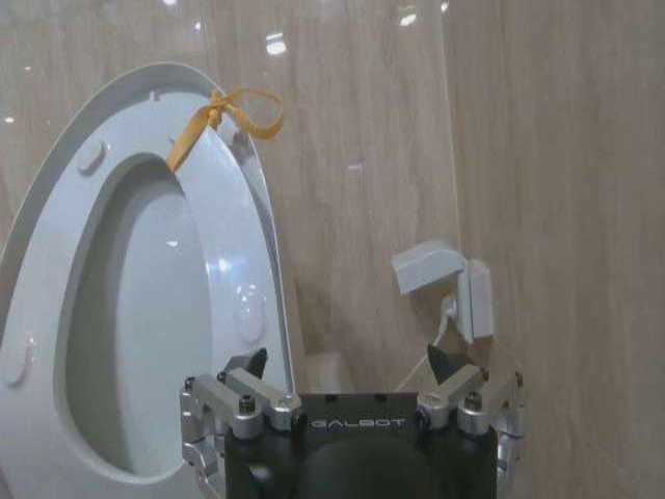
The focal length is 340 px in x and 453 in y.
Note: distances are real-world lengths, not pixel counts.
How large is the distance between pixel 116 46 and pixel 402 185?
25.72 inches

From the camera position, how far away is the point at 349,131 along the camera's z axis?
0.703 m

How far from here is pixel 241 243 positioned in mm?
387

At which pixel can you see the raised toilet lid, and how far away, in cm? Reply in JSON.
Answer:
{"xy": [125, 301], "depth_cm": 45.9}

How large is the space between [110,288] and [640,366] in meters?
0.586

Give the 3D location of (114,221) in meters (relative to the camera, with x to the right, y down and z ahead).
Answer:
(-0.301, -0.034, 0.448)

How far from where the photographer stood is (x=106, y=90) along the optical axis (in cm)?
46.4

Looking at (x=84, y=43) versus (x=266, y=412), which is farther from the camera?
(x=84, y=43)

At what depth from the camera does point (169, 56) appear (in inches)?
27.88

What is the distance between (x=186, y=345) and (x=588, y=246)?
1.545 ft

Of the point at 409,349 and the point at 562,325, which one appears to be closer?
the point at 562,325

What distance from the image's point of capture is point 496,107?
1.568 ft

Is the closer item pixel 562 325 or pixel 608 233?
pixel 608 233

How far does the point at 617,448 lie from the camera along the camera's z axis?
1.008 ft

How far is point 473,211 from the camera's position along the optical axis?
2.021 feet

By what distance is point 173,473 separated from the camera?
38.5 centimetres

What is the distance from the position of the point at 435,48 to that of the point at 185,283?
57.8 cm

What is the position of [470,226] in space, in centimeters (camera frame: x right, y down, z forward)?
(25.2, -4.2, 63.7)
